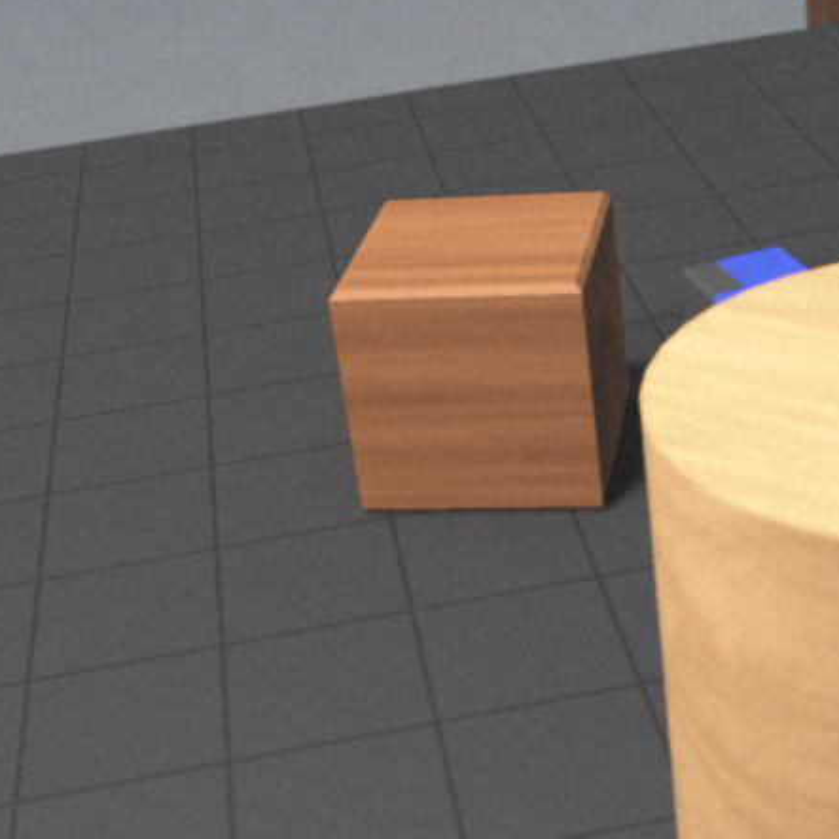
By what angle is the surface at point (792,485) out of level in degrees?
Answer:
0 degrees
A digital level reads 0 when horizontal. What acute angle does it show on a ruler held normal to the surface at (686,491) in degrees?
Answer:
0 degrees
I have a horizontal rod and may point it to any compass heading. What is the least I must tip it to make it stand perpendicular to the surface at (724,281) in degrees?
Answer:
90 degrees
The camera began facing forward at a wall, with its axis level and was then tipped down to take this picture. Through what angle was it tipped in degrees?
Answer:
27 degrees
